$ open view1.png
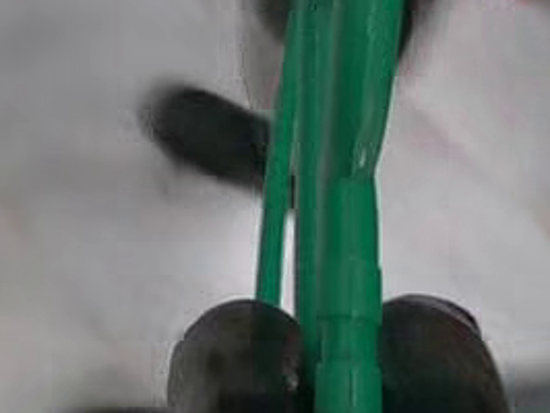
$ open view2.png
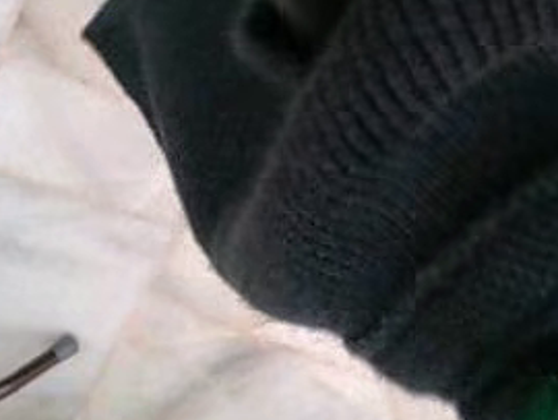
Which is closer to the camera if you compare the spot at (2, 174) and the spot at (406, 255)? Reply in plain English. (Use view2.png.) The spot at (406, 255), I think.
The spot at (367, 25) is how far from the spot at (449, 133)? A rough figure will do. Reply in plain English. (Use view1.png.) approx 77 cm
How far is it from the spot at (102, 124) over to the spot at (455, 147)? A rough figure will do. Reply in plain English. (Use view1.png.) The distance is about 35 cm.
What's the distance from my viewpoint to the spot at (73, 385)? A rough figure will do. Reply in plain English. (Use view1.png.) Around 66 cm.
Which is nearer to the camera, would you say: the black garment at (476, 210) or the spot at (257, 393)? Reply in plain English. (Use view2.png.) Should be the black garment at (476, 210).
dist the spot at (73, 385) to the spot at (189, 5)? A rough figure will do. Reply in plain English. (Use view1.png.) approx 34 cm
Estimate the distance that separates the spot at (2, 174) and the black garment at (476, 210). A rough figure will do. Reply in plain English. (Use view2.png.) About 92 cm apart.
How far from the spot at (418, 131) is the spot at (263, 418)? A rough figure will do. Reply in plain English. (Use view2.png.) Roughly 111 cm in a straight line.
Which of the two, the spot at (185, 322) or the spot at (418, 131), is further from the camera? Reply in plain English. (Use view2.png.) It's the spot at (185, 322).
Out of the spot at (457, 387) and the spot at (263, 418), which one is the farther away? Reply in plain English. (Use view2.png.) The spot at (263, 418).
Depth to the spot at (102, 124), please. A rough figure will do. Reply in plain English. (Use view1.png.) Estimated at 70 cm.
